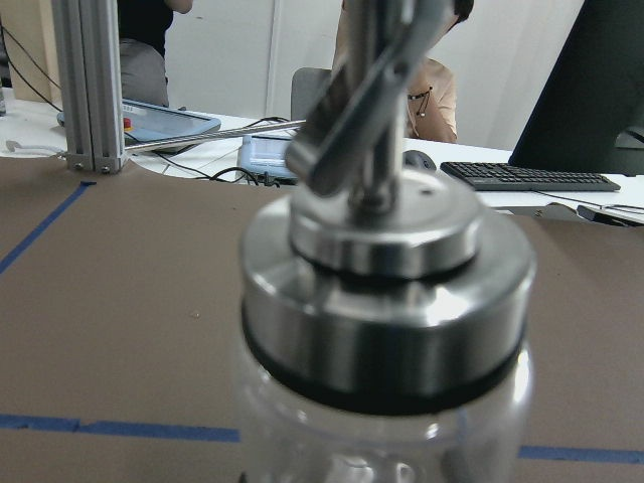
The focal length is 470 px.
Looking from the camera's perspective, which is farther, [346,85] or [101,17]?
[101,17]

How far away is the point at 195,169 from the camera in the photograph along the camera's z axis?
0.906 meters

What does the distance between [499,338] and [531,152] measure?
62.7 cm

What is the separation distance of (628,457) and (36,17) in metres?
1.322

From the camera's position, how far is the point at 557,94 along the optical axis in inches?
27.73

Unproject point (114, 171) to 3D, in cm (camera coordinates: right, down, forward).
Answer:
(-27.0, -8.8, 60.1)

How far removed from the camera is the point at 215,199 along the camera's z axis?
592mm

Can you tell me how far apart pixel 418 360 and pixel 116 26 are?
526 mm

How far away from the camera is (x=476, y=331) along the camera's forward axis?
0.660ft

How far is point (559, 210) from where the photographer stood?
82.5cm

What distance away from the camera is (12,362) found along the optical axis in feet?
1.072

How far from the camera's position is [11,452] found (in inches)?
10.62

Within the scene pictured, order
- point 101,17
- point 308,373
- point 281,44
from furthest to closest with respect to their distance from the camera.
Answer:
point 281,44 → point 101,17 → point 308,373

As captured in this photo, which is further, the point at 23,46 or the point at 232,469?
the point at 23,46

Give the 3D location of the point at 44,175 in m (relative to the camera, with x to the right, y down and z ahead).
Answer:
(-0.349, -0.081, 0.582)

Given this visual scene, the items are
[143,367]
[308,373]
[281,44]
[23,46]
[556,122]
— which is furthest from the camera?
[281,44]

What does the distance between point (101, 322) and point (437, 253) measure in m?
0.295

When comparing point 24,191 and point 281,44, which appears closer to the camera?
point 24,191

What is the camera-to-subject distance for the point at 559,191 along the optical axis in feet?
3.573

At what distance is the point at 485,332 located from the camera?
207 mm

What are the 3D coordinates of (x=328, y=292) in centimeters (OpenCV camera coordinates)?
(0.2, 2.1, 18.9)

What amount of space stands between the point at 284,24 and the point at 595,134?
1885 mm

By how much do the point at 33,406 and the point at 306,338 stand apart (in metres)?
0.222
